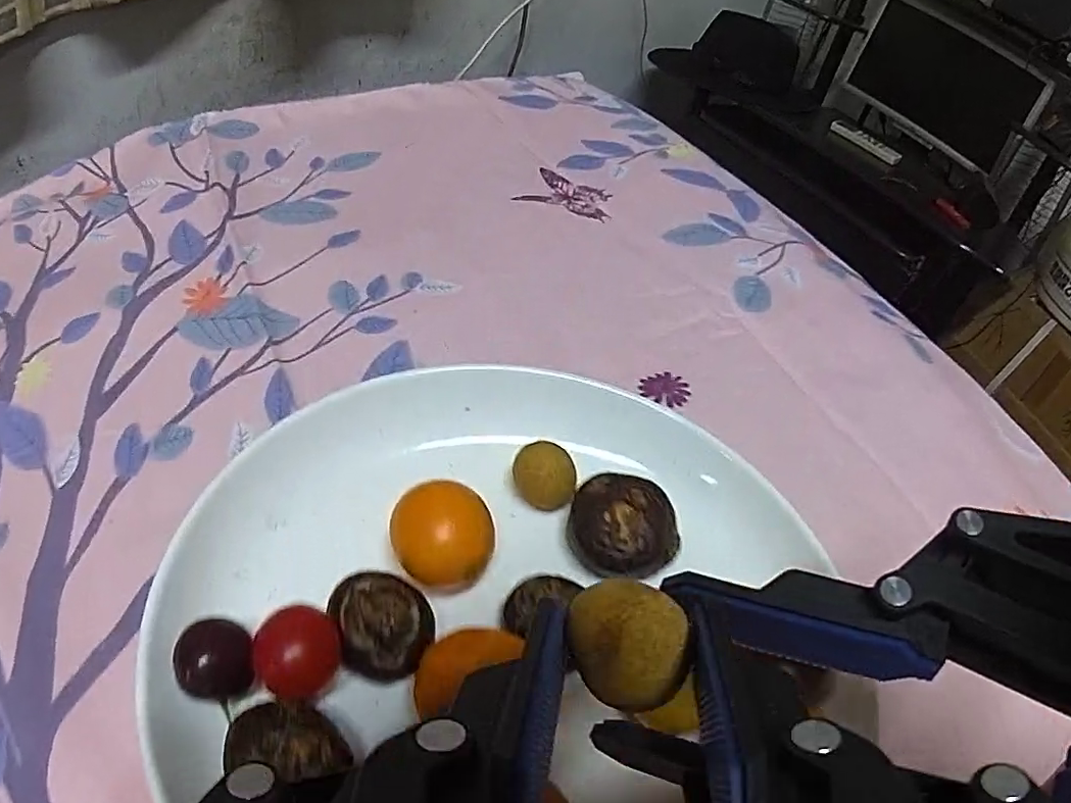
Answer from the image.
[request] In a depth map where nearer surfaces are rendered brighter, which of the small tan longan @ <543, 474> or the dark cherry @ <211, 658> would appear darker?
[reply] the small tan longan
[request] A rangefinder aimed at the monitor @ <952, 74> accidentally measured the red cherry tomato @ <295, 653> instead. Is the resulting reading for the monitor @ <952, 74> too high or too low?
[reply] too low
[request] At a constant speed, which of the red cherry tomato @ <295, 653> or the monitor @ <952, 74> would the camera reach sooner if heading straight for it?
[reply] the red cherry tomato
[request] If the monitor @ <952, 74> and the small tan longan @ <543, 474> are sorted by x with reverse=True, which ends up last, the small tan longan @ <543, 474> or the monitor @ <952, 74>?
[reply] the small tan longan
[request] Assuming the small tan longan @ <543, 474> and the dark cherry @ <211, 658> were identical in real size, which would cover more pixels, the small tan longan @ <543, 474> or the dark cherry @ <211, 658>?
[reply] the dark cherry
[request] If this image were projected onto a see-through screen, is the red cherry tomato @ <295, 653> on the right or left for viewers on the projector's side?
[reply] left
